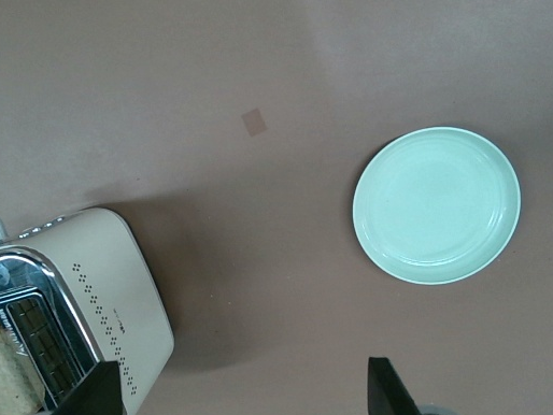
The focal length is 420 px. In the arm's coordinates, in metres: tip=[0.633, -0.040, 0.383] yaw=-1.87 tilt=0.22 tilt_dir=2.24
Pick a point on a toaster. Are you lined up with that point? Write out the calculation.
Toaster: pixel (87, 291)
Where the gripper would land: (303, 178)
Gap right in the picture ≈ -0.222 m
Gap up in the picture ≈ -0.094 m
Picture right, in the arm's axes = (cos(yaw), sin(yaw)) = (cos(-1.87), sin(-1.87)) = (-0.295, -0.956)
Picture up, in the arm's axes = (-sin(yaw), cos(yaw)) = (0.956, -0.295)
Move = gap right × picture right + gap up × picture up = -0.222 × (-0.295, -0.956) + (-0.094) × (0.956, -0.295) = (-0.024, 0.240) m
Target = tip + move = (0.633, -0.040) + (-0.024, 0.240) = (0.609, 0.200) m
Length of the move = √((-0.024)² + 0.240²) = 0.241 m
Lined up (within 0.02 m)? 0.241 ≥ 0.02, so no
